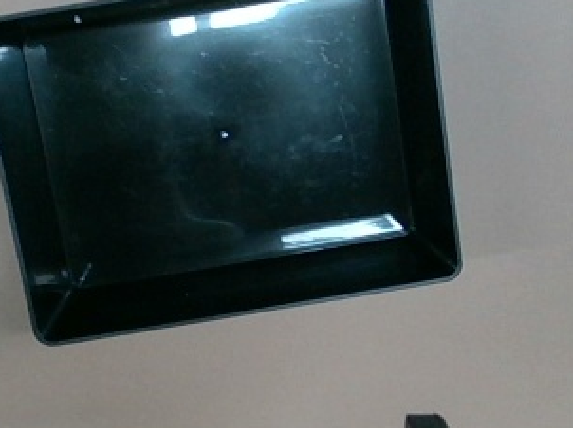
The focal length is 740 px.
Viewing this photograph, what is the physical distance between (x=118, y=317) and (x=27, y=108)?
183 millimetres

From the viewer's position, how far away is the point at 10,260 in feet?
2.055

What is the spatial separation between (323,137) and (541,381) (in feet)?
0.995

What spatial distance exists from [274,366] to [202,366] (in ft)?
0.211

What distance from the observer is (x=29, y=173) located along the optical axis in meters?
0.555

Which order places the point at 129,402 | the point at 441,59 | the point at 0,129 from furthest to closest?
1. the point at 129,402
2. the point at 441,59
3. the point at 0,129

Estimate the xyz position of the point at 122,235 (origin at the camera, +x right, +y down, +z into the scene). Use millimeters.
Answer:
(-139, 18, 615)

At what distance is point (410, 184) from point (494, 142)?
0.085 meters

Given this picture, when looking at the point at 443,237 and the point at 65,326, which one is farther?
the point at 443,237

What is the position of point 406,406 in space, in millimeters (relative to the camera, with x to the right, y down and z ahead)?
(107, 173, 684)

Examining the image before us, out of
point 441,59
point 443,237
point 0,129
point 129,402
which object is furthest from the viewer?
point 129,402

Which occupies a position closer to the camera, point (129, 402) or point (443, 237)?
point (443, 237)

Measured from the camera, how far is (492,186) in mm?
645

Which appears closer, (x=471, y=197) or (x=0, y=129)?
(x=0, y=129)

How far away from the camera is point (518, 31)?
2.025 feet

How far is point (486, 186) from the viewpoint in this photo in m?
0.645

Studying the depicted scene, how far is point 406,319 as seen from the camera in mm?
666

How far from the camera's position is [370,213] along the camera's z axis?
628mm

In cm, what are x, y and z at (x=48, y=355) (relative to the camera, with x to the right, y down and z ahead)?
(-21.2, 12.5, 64.8)

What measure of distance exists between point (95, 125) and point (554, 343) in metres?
0.448

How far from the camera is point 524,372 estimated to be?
0.686 metres

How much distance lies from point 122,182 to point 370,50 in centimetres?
23.2

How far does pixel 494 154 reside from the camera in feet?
2.096
